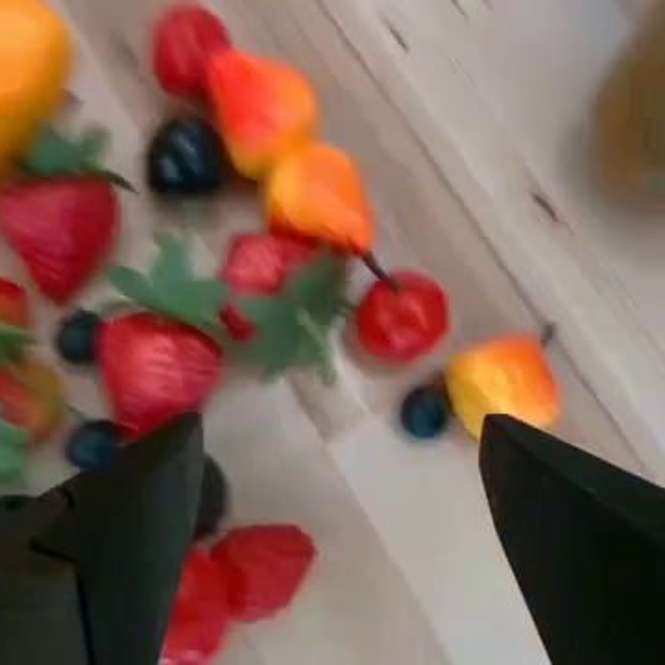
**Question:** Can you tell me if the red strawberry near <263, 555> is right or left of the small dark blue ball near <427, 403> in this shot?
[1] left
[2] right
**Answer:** [1] left

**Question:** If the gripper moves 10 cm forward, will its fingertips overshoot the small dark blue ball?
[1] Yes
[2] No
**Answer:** [1] Yes

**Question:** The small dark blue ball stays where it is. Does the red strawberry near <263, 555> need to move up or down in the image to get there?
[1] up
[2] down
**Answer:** [1] up

